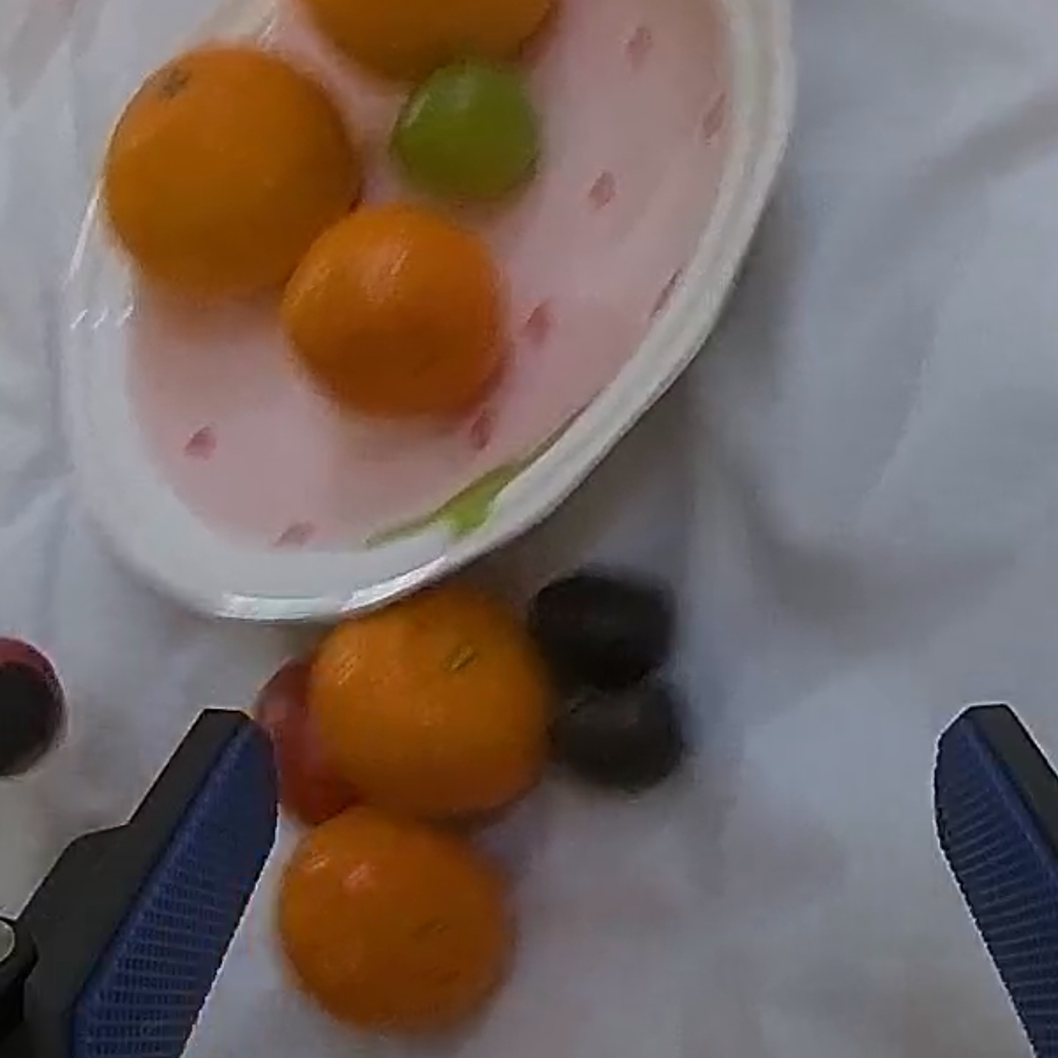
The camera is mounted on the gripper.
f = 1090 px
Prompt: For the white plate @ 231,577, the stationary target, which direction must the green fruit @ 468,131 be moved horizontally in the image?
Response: Left

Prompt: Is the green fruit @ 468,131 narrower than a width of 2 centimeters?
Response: Nope

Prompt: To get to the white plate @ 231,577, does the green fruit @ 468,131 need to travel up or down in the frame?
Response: Down

